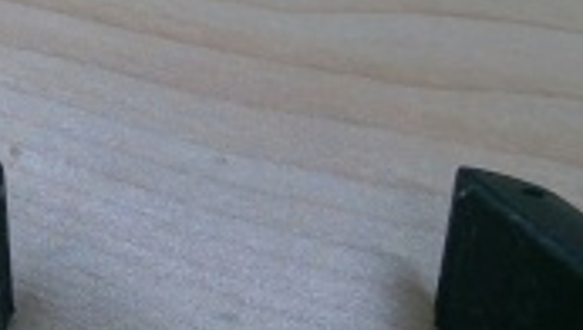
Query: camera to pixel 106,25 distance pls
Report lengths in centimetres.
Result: It's roughly 12.8 centimetres from the lens.
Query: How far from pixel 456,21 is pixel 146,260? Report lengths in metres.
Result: approx 0.072 metres
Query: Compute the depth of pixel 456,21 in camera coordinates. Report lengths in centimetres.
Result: Around 14.0 centimetres.
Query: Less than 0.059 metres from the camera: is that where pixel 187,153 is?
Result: No
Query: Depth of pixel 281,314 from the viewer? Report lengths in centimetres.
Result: Looks like 10.6 centimetres.
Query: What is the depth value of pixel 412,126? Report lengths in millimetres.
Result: Depth: 127 millimetres.
